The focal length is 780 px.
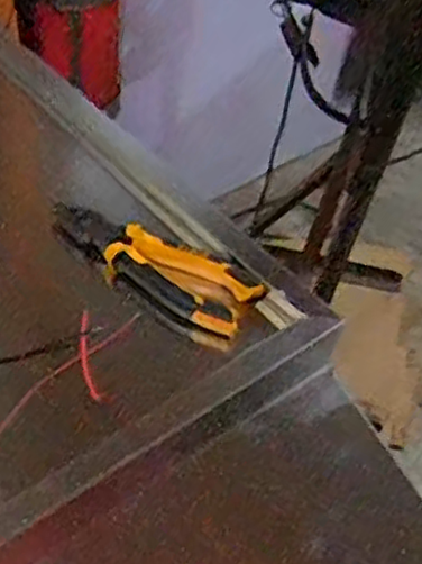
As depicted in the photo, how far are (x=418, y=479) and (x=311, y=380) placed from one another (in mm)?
1416

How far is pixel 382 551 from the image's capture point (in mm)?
554

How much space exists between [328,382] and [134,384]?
14.1 cm

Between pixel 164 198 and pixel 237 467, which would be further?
pixel 164 198

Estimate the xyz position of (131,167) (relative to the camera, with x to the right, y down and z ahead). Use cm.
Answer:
(-6.7, -9.5, 66.2)

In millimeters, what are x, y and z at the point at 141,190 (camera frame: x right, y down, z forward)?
(-58, -75, 651)

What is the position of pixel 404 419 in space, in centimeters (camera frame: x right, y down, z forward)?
(45.9, 33.0, 189.3)

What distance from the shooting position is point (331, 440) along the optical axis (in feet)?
1.838

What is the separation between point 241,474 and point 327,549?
81mm

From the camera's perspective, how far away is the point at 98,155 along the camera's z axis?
676 mm

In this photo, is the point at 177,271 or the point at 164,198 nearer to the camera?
the point at 177,271

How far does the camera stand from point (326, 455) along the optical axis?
22.10 inches

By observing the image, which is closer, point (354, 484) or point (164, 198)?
point (354, 484)

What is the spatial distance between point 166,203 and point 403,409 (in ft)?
4.606

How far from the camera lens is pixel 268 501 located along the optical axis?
1.881 feet

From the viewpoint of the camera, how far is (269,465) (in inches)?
22.42

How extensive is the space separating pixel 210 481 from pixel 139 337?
12.4 cm

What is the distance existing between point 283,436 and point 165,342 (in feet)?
0.358

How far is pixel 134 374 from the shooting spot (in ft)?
1.893

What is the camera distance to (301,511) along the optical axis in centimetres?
56.8

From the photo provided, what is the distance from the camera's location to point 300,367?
1.810 feet
